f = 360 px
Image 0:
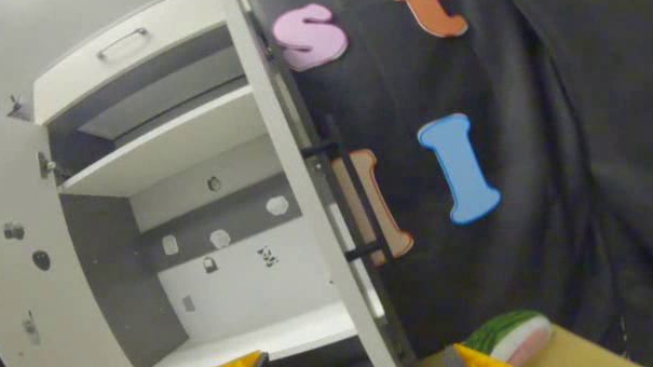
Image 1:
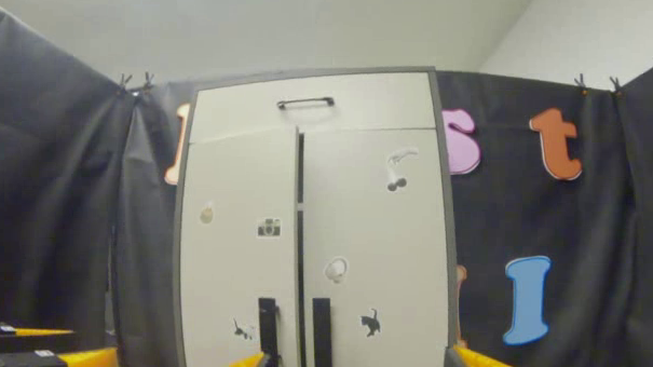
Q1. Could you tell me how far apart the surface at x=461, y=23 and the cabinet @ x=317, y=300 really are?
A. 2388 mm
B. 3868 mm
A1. A.

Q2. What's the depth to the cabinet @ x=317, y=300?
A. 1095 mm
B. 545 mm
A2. B.

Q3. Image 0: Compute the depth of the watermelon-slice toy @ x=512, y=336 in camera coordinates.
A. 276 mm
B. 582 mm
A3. B.

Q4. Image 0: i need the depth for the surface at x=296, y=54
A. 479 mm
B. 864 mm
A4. B.

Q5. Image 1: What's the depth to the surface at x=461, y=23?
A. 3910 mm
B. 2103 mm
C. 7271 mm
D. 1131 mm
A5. B.

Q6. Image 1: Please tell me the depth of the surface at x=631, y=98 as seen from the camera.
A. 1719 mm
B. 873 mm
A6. B.

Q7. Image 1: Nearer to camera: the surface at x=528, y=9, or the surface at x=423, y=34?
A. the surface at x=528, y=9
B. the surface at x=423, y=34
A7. A.

